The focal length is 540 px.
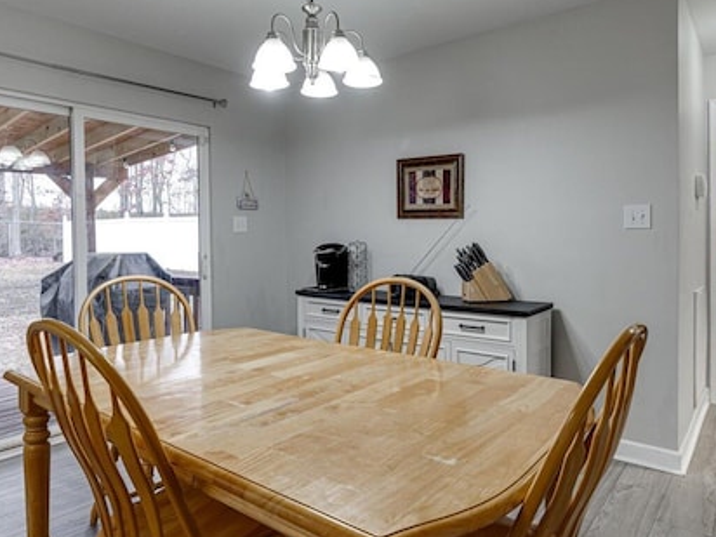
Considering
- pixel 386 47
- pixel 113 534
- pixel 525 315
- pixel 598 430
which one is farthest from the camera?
pixel 386 47

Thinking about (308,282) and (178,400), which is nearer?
(178,400)

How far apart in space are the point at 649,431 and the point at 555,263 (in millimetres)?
942

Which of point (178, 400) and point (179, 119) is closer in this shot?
point (178, 400)

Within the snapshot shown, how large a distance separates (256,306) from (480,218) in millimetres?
1848

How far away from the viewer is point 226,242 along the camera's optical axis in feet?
12.8

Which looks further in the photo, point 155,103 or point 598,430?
point 155,103

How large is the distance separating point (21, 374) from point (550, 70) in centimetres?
279

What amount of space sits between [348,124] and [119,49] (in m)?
1.55

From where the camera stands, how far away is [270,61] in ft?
5.95

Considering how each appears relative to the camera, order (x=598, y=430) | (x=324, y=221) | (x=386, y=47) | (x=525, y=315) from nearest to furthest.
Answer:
1. (x=598, y=430)
2. (x=525, y=315)
3. (x=386, y=47)
4. (x=324, y=221)

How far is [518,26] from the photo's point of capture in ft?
9.74

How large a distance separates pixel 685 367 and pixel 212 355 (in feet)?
7.57

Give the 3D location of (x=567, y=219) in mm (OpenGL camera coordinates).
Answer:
(1140, 270, -2898)

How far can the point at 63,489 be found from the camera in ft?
8.30

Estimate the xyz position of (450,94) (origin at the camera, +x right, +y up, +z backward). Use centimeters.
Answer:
(58, 110, -331)

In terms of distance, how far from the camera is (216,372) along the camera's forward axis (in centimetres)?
169

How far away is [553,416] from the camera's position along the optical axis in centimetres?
127

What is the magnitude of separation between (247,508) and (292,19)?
104 inches

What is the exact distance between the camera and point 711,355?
3578mm

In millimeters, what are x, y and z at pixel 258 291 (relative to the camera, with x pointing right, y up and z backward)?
(-759, -162, -4134)

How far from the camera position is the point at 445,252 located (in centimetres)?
342

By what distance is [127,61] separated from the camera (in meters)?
3.26
